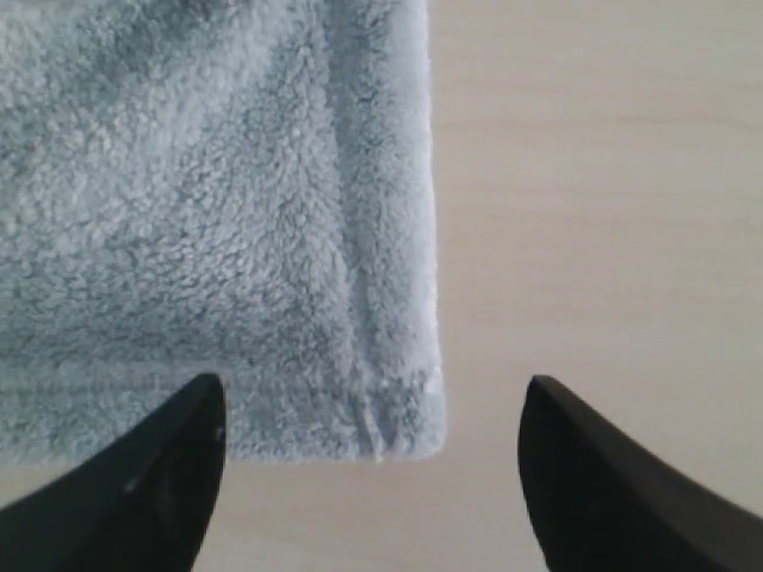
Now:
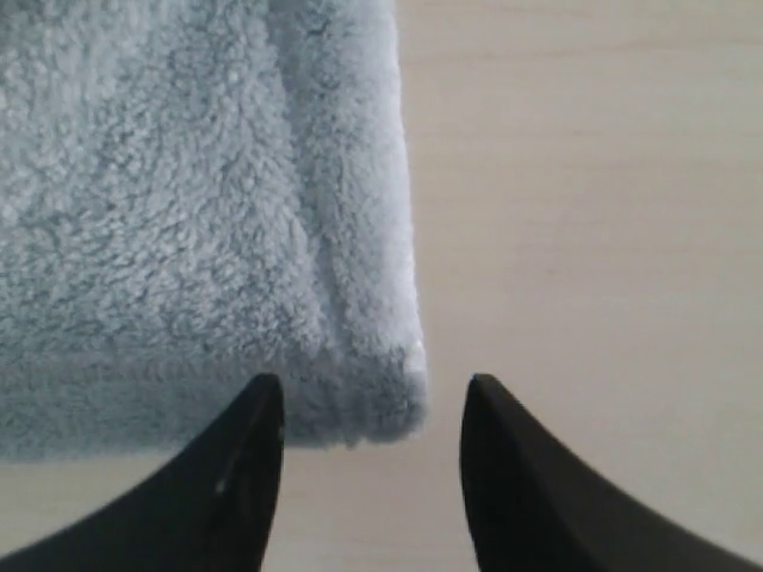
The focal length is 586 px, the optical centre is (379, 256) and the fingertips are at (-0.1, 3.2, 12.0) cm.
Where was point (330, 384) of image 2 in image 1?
[358, 401]
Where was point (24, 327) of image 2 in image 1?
[97, 336]
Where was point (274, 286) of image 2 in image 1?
[316, 310]
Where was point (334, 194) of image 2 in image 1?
[372, 232]
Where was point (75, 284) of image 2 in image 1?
[146, 300]
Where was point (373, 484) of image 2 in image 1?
[395, 499]
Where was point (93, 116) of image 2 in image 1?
[179, 158]
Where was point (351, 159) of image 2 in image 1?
[388, 203]
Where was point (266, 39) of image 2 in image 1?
[325, 104]
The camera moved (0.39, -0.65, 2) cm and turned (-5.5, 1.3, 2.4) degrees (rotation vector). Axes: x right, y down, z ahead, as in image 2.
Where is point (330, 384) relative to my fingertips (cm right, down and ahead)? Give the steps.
Match in image 1: (358, 401)
Lens distortion: small
Without the rotation = (358, 401) rotated by (5.5, -1.3, -2.4) degrees = (350, 344)
Disparity in y = 344 - 384 = -40 px
Pixels from centre = 344 - 256 = 88 px
Depth = (focal length * move down - pixels from centre * move ahead) / disparity = (586 * (-0.65) - 88 * 2) / (-40) = (-380.9 - 176) / (-40) = -556.9 / (-40) = 13.9 cm
Right of the camera = (x - centre x) * depth / focal length = (330 - 379) * 13.9 / 586 = -1.2 cm
Down from the camera = (y - centre y) * depth / focal length = (384 - 256) * 13.9 / 586 = 3.0 cm
From the fingertips = (right, down, depth) - fingertips = (-1.2, 3.0, 13.9) - (-0.1, 3.2, 12.0) = (-1.1, -0.2, 1.9) cm
Between the fingers? no
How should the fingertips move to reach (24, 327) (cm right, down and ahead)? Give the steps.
Match in image 1: (97, 336)
Lens distortion: small
Without the rotation = (97, 336) rotated by (5.5, -1.3, -2.4) degrees = (86, 292)
Disparity in x = 86 - 24 = 62 px
Pixels from centre = 86 - 379 = -293 px
Depth = (focal length * move right - pixels from centre * move ahead) / disparity = (586 * 0.39 - (-293) * 2) / 62 = (228.54 - (-586)) / 62 = 814.54 / 62 = 13.1 cm
Right of the camera = (x - centre x) * depth / focal length = (24 - 379) * 13.1 / 586 = -7.9 cm
Down from the camera = (y - centre y) * depth / focal length = (327 - 256) * 13.1 / 586 = 1.6 cm
From the fingertips = (right, down, depth) - fingertips = (-7.9, 1.6, 13.1) - (-0.1, 3.2, 12.0) = (-7.8, -1.6, 1.1) cm
Between the fingers? no
